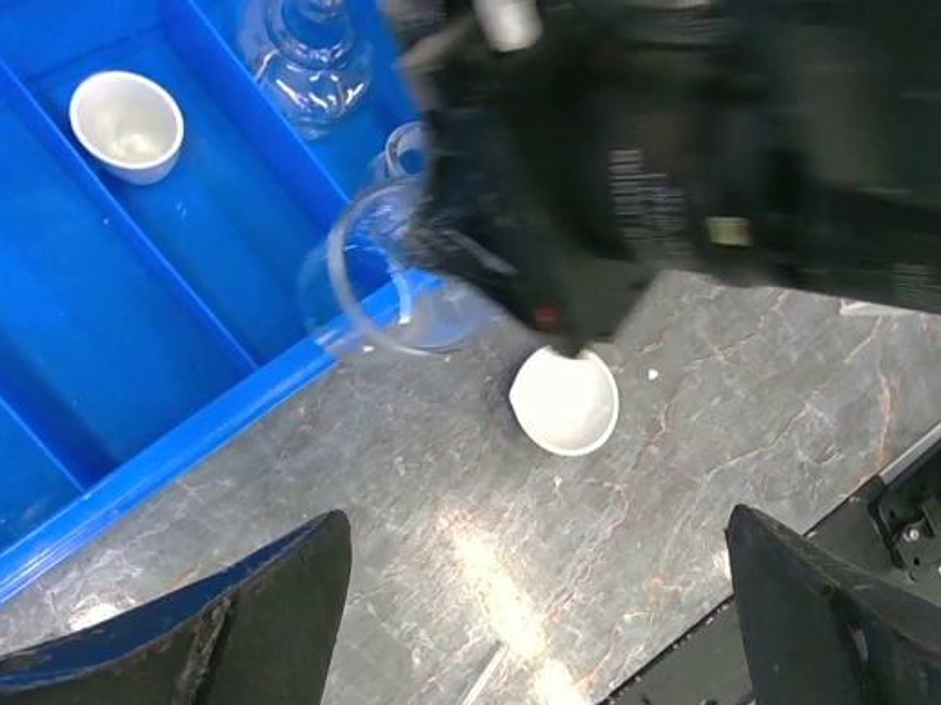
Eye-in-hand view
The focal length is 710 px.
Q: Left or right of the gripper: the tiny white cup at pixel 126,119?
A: Left.
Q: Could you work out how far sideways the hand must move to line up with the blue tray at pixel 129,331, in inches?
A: About 7.9 inches left.
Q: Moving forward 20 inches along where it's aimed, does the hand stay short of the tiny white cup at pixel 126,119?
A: No.
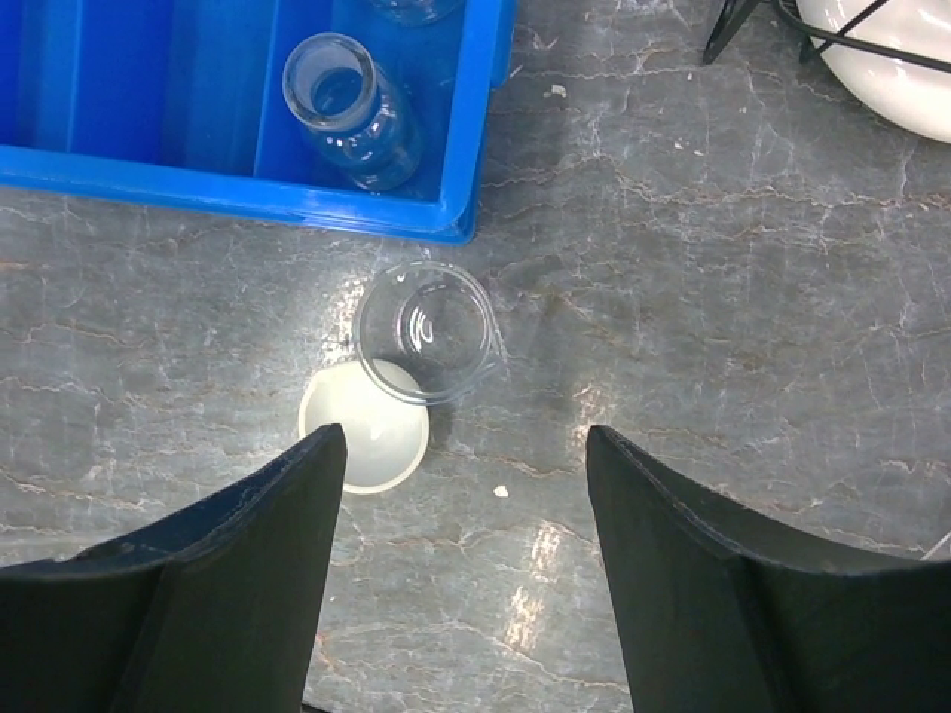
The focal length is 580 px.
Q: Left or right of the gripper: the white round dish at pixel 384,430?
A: Left.
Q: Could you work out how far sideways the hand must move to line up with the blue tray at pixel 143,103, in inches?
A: About 6.2 inches left.
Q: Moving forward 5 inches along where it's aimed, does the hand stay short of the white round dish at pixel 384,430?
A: No.
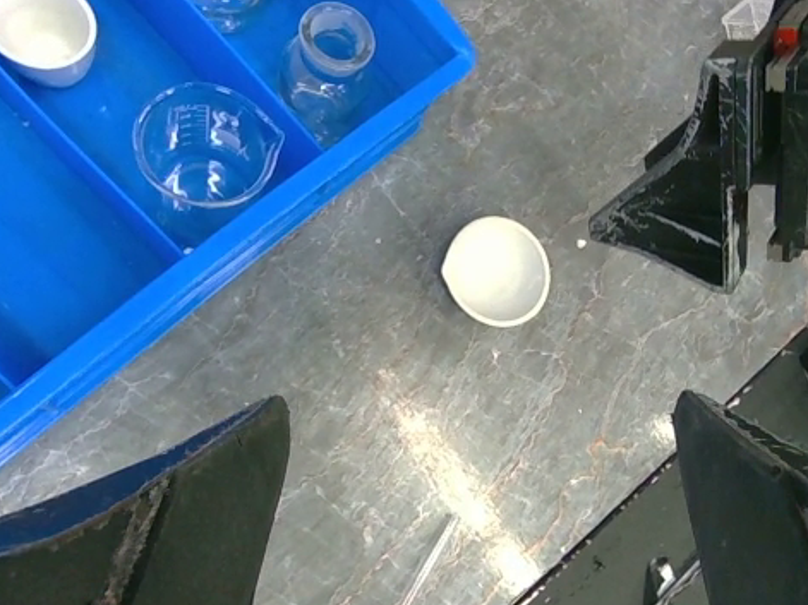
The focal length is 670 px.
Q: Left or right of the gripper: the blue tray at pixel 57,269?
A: Left.
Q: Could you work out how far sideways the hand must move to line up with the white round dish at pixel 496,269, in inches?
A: About 0.3 inches right.
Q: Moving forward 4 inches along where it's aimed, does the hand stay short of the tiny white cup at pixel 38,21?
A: Yes.
